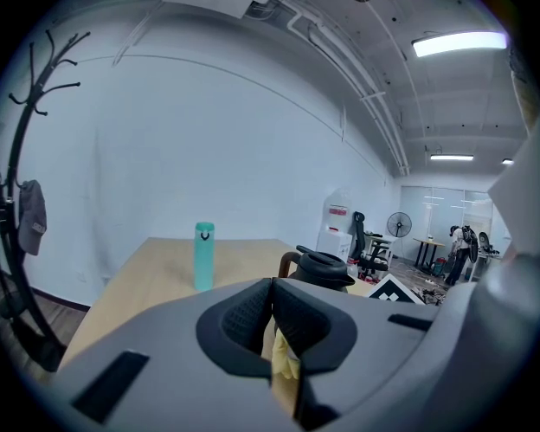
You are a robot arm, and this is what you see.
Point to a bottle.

[204, 254]

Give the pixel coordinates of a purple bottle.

not in the image

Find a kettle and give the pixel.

[320, 267]

